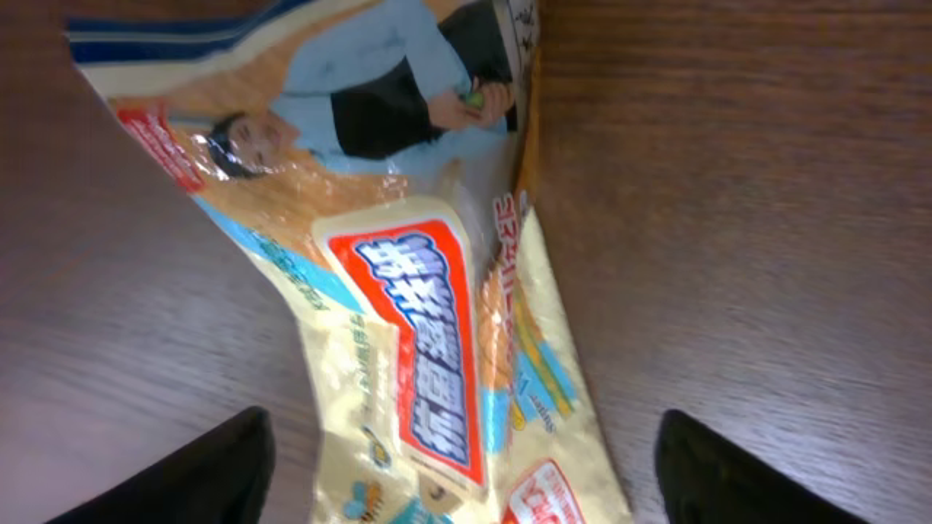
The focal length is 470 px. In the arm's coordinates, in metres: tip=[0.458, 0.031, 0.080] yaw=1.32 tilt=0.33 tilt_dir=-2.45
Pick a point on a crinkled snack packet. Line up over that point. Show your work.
Crinkled snack packet: at (331, 115)
Where the gripper would land: (501, 350)
Error right in the picture: about -0.042 m
Error up in the picture: about 0.064 m
Picture right, in the arm's axes = (cos(yaw), sin(yaw)) = (cos(1.32), sin(1.32)) = (0.248, 0.969)
Picture up, in the arm's axes = (-sin(yaw), cos(yaw)) = (-0.969, 0.248)
Move = error right * picture right + error up * picture up = -0.042 * (0.248, 0.969) + 0.064 * (-0.969, 0.248) = (-0.072, -0.025) m
Target = tip + move = (0.458, 0.031) + (-0.072, -0.025) = (0.386, 0.006) m
Length of the move = sqrt((-0.072)^2 + (-0.025)^2) = 0.076 m
Already lined up (within 0.02 m)? 0.076 >= 0.02, so no
